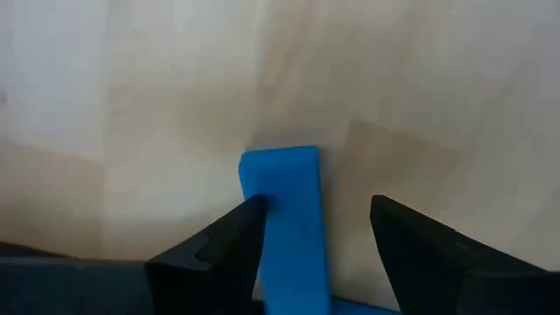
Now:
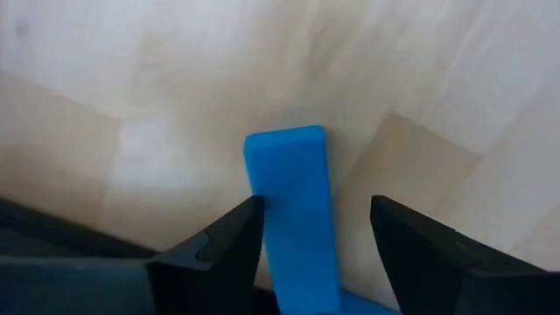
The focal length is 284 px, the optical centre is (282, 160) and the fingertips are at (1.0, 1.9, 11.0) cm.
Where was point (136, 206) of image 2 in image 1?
[132, 238]
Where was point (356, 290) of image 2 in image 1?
[345, 296]
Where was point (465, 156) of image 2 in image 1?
[442, 154]
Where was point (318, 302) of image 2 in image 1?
[309, 308]
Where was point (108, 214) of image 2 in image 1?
[108, 248]
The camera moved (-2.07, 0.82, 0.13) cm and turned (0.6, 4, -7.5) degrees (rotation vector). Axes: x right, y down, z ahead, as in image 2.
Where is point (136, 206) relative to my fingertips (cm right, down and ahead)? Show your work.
Match in image 1: (132, 238)
Lens distortion: small
Corrected for the turn = (132, 238) rotated by (-0.6, -4, 7.5) degrees = (96, 222)
Disparity in x = 96 - 136 = -40 px
Pixels from centre = 96 - 282 = -186 px
Depth = (focal length * move right - pixels from centre * move ahead) / disparity = (284 * (-2.07) - (-186) * 0.13) / (-40) = (-587.88 - (-24.18)) / (-40) = -563.7 / (-40) = 14.1 cm
Right of the camera = (x - centre x) * depth / focal length = (136 - 282) * 14.1 / 284 = -7.2 cm
Down from the camera = (y - centre y) * depth / focal length = (206 - 160) * 14.1 / 284 = 2.3 cm
Offset = (right, down, depth) - fingertips = (-7.2, 2.3, 14.1) - (1.0, 1.9, 11.0) = (-8.2, 0.4, 3.1) cm
Between the fingers? no
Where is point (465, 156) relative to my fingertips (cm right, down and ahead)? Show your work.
Match in image 1: (442, 154)
Lens distortion: small
Corrected for the turn = (442, 154) rotated by (-0.6, -4, 7.5) degrees = (416, 176)
Disparity in x = 416 - 465 = -49 px
Pixels from centre = 416 - 282 = 134 px
Depth = (focal length * move right - pixels from centre * move ahead) / disparity = (284 * (-2.07) - 134 * 0.13) / (-49) = (-587.88 - 17.42) / (-49) = -605.3 / (-49) = 12.4 cm
Right of the camera = (x - centre x) * depth / focal length = (465 - 282) * 12.4 / 284 = 8.0 cm
Down from the camera = (y - centre y) * depth / focal length = (156 - 160) * 12.4 / 284 = -0.2 cm
Offset = (right, down, depth) - fingertips = (8.0, -0.2, 12.4) - (1.0, 1.9, 11.0) = (7.0, -2.1, 1.4) cm
Between the fingers? no
